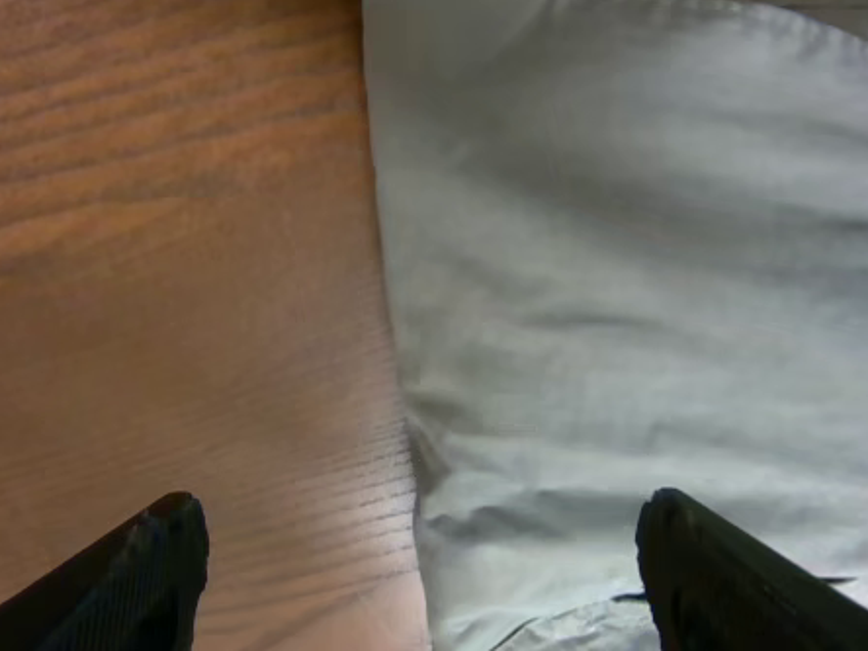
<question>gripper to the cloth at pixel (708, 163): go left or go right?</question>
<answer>That's right.</answer>
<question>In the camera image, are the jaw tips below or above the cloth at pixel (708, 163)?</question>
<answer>In the camera image, the jaw tips are below the cloth at pixel (708, 163).</answer>
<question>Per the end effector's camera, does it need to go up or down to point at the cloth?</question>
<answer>Up from the camera's view.</answer>
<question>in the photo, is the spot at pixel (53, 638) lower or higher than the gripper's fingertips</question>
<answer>The spot at pixel (53, 638) is lower in the photo.</answer>
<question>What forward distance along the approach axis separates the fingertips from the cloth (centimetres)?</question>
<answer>16.1 centimetres in the pointing direction.</answer>
